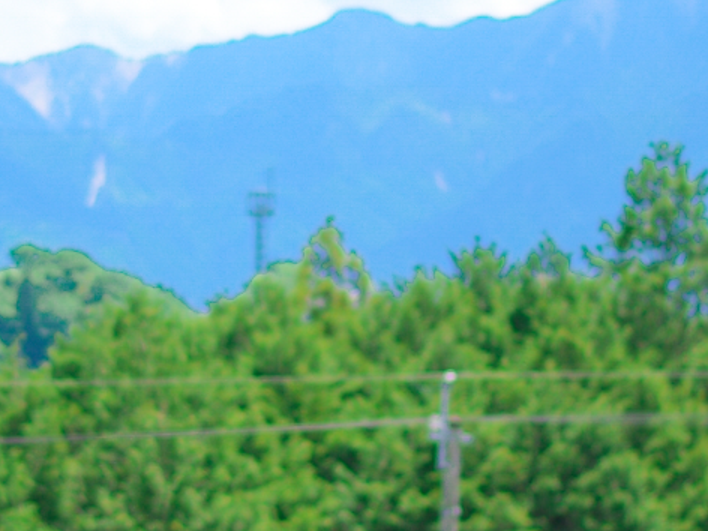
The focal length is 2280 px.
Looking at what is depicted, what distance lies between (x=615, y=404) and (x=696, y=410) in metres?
3.07

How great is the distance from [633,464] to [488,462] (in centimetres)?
333

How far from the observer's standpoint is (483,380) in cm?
5642

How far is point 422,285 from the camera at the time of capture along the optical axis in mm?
68791

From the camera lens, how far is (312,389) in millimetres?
60485

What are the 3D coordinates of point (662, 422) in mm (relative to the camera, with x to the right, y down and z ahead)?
(7430, 3810, 57223)

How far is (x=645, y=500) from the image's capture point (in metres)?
54.7

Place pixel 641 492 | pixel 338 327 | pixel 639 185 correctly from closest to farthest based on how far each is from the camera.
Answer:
pixel 641 492
pixel 338 327
pixel 639 185

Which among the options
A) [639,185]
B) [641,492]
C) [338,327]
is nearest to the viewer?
[641,492]

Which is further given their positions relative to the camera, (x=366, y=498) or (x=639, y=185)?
(x=639, y=185)

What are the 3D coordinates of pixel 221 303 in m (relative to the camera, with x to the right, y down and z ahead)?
(-4.26, 1.23, 73.15)

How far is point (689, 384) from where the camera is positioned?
60.4 metres

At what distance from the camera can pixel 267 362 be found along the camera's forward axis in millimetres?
63071

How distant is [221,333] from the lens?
2755 inches

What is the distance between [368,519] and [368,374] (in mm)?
6597

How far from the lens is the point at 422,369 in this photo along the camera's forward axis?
205 ft

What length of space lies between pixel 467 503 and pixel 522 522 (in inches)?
55.6

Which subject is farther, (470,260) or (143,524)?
(470,260)

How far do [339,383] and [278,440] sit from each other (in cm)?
269

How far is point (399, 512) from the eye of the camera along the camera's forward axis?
54.2 metres

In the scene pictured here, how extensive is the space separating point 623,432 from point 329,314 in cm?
1901

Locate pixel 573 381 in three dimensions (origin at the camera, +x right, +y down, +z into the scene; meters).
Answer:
(5.32, 2.85, 57.29)
